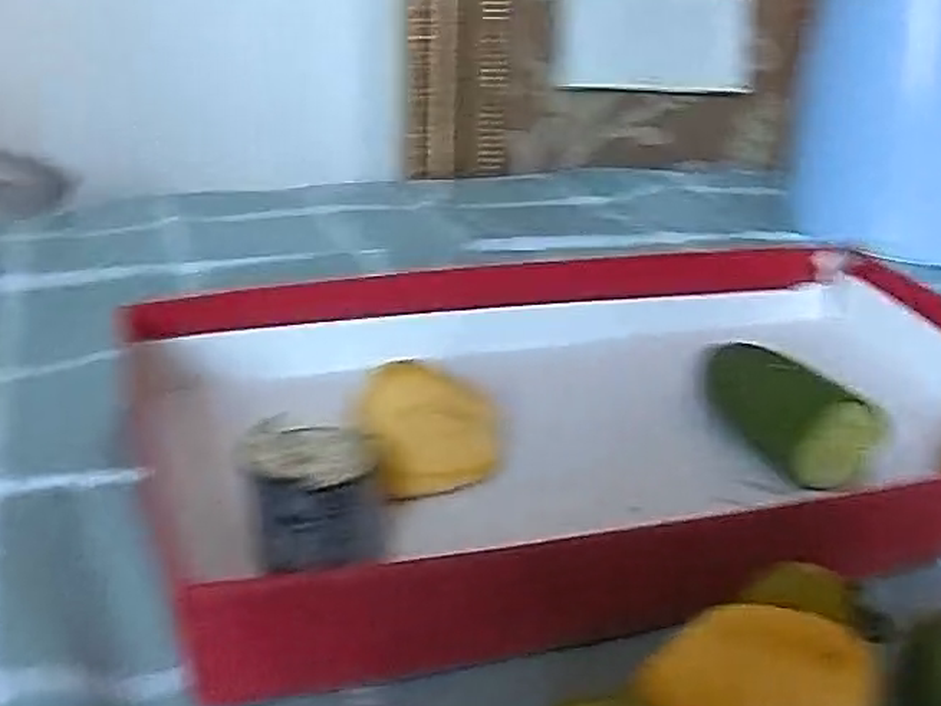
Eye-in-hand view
Q1. If this photo were flipped top-to-bottom, on which side of centre would the cut cucumber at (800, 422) be: right or left? Format: JSON
A1. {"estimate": "right"}

Q2. Ignoring the half of the frame that the cut cucumber is missing from, which half remains to look at, right or left? Format: JSON
A2. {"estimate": "right"}

